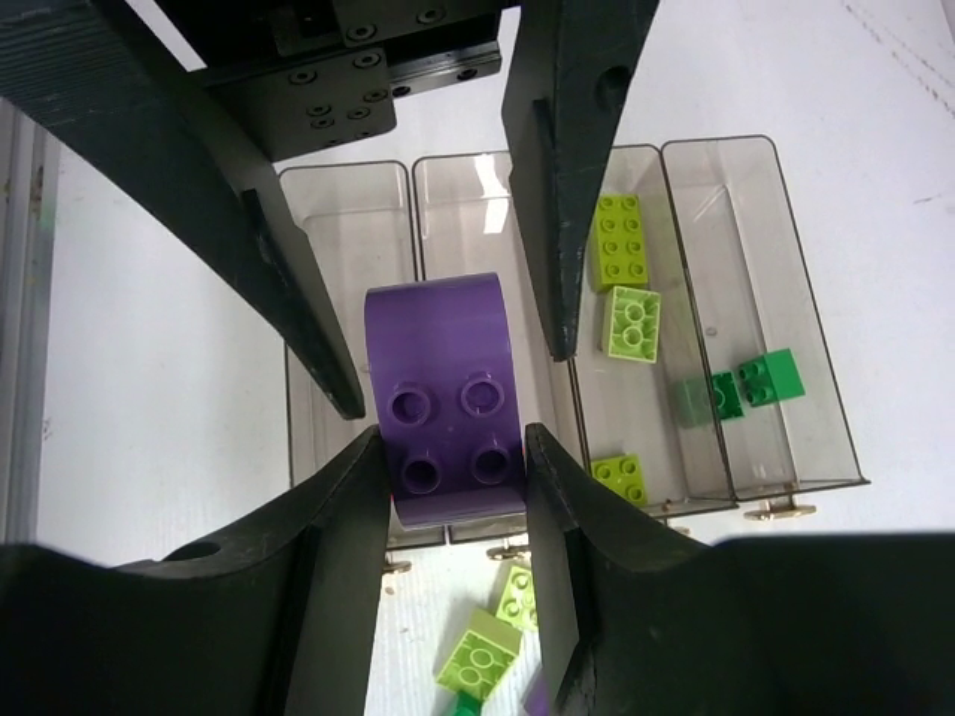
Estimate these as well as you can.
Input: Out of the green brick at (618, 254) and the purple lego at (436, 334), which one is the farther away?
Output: the green brick
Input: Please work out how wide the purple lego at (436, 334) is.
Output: approximately 3.0 cm
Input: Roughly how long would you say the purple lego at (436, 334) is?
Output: approximately 5.6 cm
